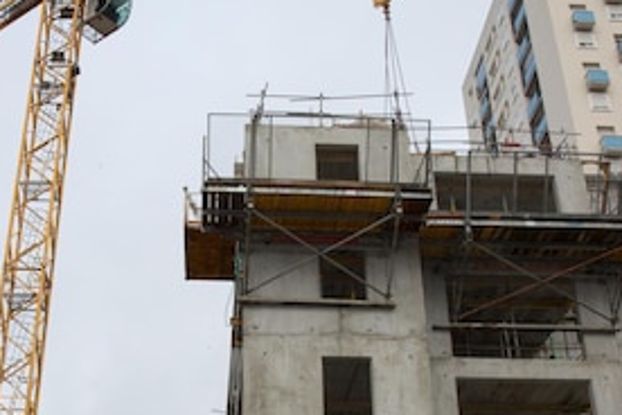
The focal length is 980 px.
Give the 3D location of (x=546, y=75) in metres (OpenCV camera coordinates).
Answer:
(14.71, -8.23, 62.72)

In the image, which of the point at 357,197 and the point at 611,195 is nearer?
the point at 357,197

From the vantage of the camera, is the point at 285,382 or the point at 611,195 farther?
the point at 611,195

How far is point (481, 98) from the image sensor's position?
256ft

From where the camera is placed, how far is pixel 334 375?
2848cm

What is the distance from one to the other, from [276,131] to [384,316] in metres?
6.49

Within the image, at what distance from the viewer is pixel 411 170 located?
28.8m

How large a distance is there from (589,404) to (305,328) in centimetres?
892

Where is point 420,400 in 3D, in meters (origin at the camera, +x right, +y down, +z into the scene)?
(2.75, 4.89, 24.78)

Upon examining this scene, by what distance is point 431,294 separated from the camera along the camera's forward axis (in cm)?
2816

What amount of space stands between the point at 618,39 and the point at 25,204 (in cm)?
3792

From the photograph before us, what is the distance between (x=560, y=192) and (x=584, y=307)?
3.82m

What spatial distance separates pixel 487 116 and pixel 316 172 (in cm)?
4926

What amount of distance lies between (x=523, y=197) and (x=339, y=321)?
836cm

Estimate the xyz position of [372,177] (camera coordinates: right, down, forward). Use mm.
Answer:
(1765, -864, 28358)

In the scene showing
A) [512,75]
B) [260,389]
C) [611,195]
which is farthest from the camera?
[512,75]

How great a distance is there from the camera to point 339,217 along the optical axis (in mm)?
26838

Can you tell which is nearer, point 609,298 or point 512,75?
point 609,298

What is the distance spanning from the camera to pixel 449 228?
27473mm

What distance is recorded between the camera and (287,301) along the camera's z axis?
2613 cm

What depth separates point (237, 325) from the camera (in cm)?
2825

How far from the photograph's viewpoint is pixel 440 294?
28.2 metres

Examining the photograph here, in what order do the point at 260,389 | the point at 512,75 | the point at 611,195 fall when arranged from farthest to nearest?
the point at 512,75 > the point at 611,195 > the point at 260,389
